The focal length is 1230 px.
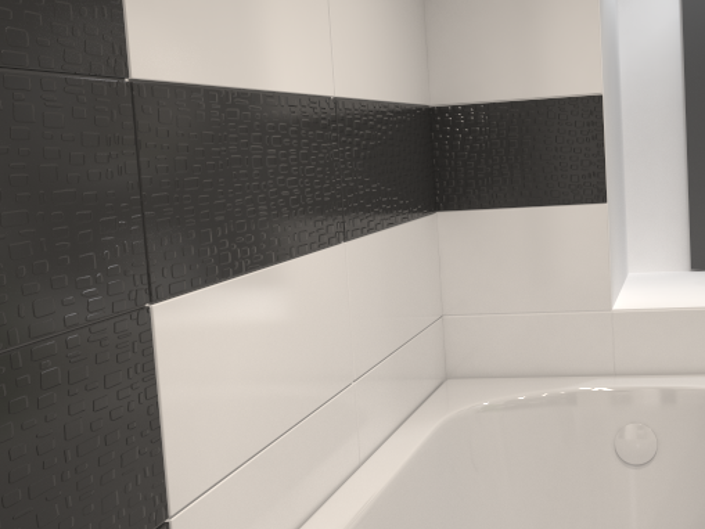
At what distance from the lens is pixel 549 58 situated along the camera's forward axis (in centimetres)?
315

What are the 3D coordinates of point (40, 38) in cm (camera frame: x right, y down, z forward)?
(-33, -24, 133)

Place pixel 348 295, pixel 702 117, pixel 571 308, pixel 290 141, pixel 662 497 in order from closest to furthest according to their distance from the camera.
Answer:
pixel 290 141 < pixel 348 295 < pixel 662 497 < pixel 571 308 < pixel 702 117

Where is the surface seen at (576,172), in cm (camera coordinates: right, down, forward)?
(58, -24, 317)

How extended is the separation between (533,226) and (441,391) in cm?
50

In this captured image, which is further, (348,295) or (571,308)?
(571,308)

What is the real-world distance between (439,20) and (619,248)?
89 centimetres

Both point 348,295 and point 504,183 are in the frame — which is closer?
point 348,295

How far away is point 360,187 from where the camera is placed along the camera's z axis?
2548 mm

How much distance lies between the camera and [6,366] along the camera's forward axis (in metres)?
1.23

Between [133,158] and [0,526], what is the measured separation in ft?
1.67

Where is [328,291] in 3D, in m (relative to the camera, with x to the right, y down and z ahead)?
(-0.04, 0.05, 2.30)

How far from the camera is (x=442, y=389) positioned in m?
3.15

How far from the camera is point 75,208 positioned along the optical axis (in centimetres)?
138

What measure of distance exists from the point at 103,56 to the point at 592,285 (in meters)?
1.97

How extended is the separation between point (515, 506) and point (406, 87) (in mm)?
1058

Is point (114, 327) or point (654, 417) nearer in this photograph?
point (114, 327)

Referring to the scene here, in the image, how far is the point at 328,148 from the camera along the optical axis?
234 cm

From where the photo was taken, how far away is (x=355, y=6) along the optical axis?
8.41ft

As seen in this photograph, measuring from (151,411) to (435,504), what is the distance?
122 centimetres

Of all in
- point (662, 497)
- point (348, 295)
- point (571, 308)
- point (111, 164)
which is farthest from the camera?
point (571, 308)

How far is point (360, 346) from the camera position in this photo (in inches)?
98.4

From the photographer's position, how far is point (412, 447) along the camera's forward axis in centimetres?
256
